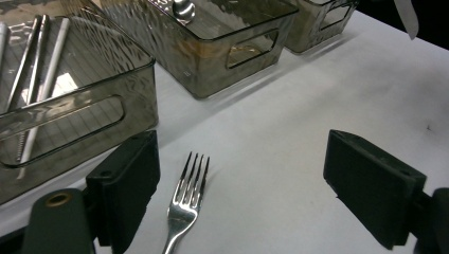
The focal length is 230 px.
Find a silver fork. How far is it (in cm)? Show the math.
Location: (187, 201)
Edge pixels: (171, 200), (199, 209)
Apparent span = √((199 − 171)² + (209 − 200)²) = 29 px
True span ≈ 2.4 cm
Distance = focal length × true span ÷ apparent span = 230 × 2.4 ÷ 29 = 19.0 cm
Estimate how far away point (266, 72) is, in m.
0.317
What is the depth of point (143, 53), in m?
0.187
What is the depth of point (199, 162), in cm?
21.3
